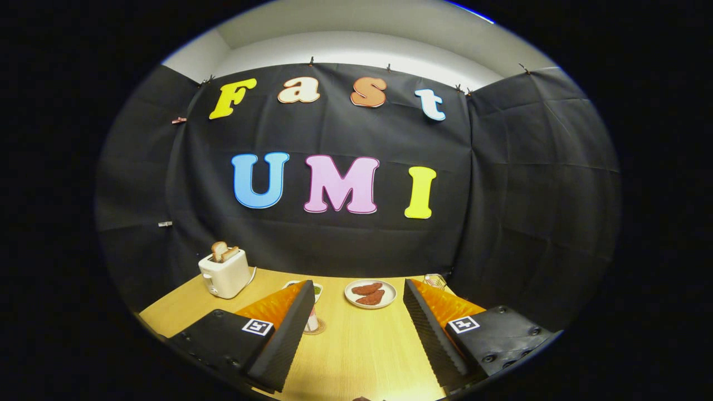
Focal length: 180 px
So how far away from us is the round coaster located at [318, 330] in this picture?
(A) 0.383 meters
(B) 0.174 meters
A

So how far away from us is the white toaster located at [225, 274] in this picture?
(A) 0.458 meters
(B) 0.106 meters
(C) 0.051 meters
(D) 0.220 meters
A

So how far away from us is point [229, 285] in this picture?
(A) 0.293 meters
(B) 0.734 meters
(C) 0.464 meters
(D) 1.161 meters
C

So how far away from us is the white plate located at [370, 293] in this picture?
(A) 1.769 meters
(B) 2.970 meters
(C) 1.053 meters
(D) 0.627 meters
D

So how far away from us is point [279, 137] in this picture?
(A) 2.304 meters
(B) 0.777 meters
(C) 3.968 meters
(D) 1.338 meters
B

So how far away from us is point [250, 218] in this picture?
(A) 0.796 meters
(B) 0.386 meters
A

